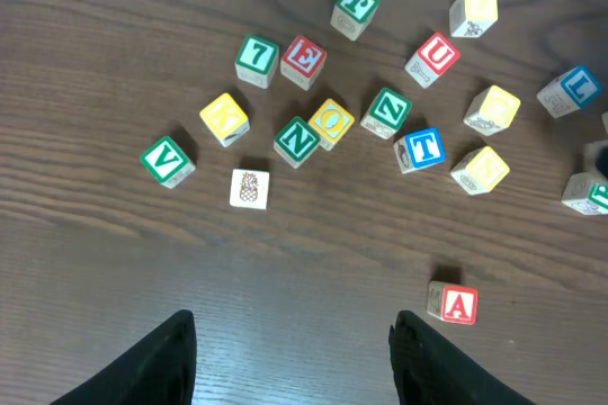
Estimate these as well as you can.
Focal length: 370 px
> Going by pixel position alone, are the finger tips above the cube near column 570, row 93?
No.
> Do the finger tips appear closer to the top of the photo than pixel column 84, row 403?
Yes.
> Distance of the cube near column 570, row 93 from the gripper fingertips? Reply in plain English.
The cube near column 570, row 93 is located 366 mm from the end effector's fingertips.
